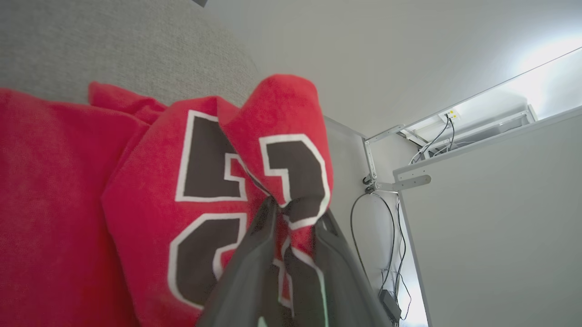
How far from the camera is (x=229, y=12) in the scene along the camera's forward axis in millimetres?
473

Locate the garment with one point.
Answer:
[149, 195]

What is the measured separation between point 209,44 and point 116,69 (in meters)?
0.116

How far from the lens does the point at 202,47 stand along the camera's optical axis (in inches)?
9.59

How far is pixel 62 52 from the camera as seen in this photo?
0.143 m

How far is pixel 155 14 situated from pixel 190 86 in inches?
3.13

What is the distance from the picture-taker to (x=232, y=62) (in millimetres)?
275

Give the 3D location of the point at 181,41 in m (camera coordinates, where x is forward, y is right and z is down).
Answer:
(0.224, -0.109, -0.123)

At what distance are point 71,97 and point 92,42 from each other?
0.169ft

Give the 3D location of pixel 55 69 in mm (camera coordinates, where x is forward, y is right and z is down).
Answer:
(138, -150, -60)

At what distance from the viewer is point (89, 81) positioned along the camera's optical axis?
5.89 inches

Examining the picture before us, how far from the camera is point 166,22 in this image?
0.219 metres

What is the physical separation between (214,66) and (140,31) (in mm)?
72

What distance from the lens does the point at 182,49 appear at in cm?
22.0

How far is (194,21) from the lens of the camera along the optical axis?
250mm
